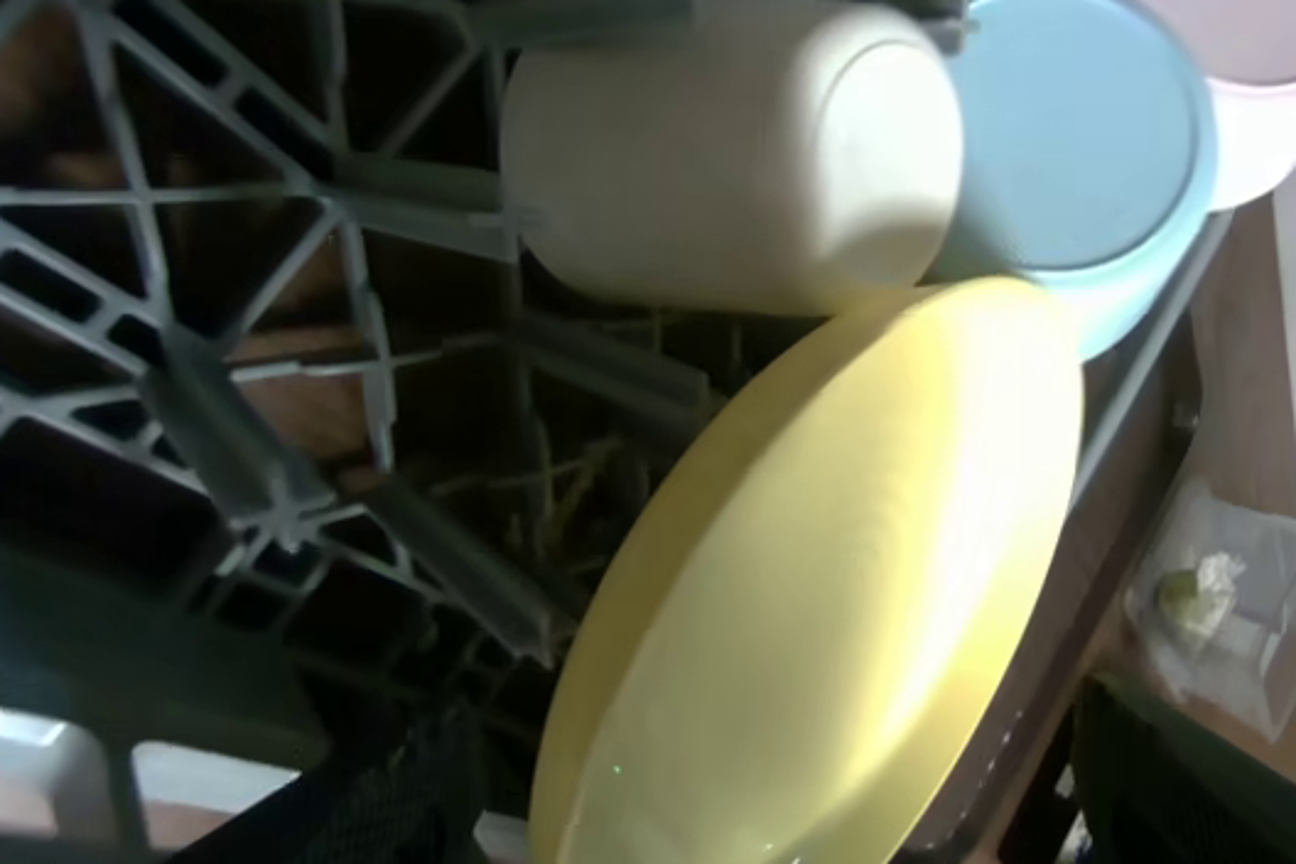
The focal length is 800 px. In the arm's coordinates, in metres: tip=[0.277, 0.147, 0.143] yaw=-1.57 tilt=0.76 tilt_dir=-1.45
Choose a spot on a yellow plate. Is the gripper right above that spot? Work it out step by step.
Yellow plate: pixel (801, 629)
Going straight down, the gripper lands at: (350, 416)
Error right in the image ≈ 0.062 m
Error up in the image ≈ -0.042 m
Image right, in the arm's axes = (cos(yaw), sin(yaw)) = (cos(-1.57), sin(-1.57)) = (0.001, -1.000)
Image up, in the arm's axes = (-sin(yaw), cos(yaw)) = (1.000, 0.001)
Move = error right · image right + error up · image up = 0.062 · (0.001, -1.000) + (-0.042) · (1.000, 0.001) = (-0.042, -0.062) m
New position = tip + move = (0.277, 0.147) + (-0.042, -0.062) = (0.235, 0.085) m
Length of the move = √((-0.042)² + (-0.062)²) = 0.075 m
Lined up (within 0.02 m)? 0.075 ≥ 0.02, so no
